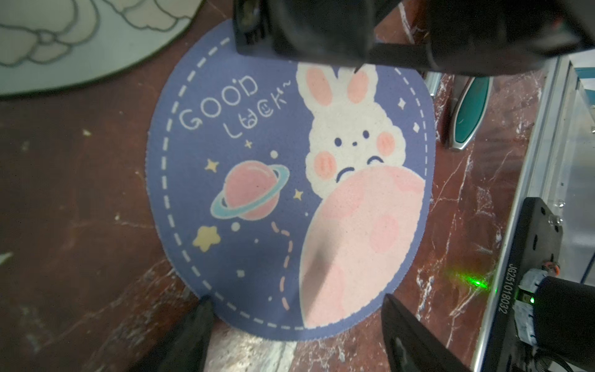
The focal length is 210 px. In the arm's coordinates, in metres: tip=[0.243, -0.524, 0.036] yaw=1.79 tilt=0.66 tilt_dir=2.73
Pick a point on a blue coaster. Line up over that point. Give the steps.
Blue coaster: at (290, 151)
Going straight down, the gripper lands at: (283, 287)
Error right in the image ~ 0.004 m
Error up in the image ~ 0.068 m
Image right, in the arm's axes = (cos(yaw), sin(yaw)) = (cos(1.79), sin(1.79)) = (-0.217, 0.976)
Image up, in the arm's axes = (-sin(yaw), cos(yaw)) = (-0.976, -0.217)
Move = error right * image right + error up * image up = 0.004 * (-0.217, 0.976) + 0.068 * (-0.976, -0.217) = (-0.067, -0.011) m
New position = tip + move = (0.243, -0.524) + (-0.067, -0.011) = (0.176, -0.535) m
Distance to move = sqrt((-0.067)**2 + (-0.011)**2) = 0.068 m
Lined up before the move (within 0.02 m)? 0.068 >= 0.02, so no
